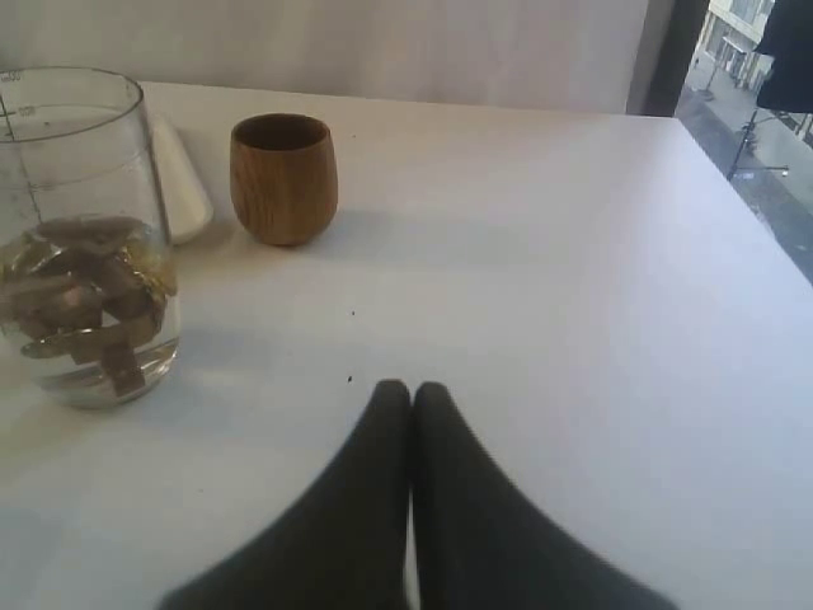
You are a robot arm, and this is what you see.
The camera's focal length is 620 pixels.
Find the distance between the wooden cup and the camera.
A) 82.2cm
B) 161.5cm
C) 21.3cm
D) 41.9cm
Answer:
D
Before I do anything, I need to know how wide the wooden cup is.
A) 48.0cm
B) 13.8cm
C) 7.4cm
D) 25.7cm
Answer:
C
